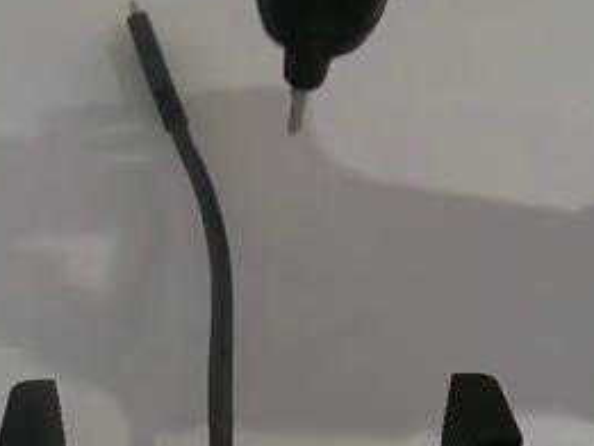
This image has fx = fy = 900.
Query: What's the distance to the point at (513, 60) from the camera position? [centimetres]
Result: Roughly 29.1 cm
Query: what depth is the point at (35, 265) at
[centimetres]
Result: Roughly 23.4 cm
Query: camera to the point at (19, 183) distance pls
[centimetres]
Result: Roughly 24.8 cm
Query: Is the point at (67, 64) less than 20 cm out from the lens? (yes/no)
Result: No
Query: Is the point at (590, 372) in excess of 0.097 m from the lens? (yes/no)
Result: Yes
